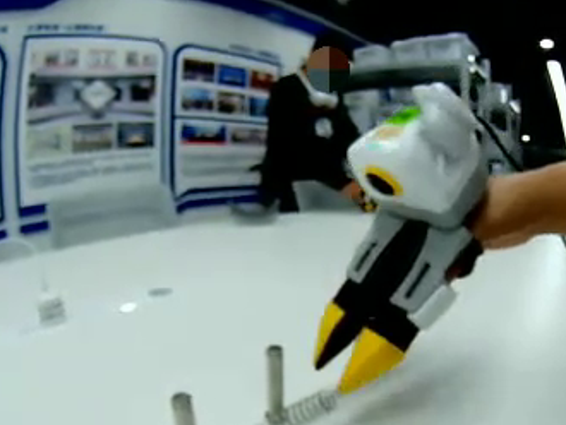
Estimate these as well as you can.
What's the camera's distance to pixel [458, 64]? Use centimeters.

Its depth is about 207.0 centimeters.

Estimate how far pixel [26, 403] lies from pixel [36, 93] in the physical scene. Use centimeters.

Around 205.8 centimeters.

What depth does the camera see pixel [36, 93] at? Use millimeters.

Depth: 1660 millimeters.

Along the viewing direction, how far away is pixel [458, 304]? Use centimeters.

45.7 centimeters or so.

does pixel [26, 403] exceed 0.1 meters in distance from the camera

yes

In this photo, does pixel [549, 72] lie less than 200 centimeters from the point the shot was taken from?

no

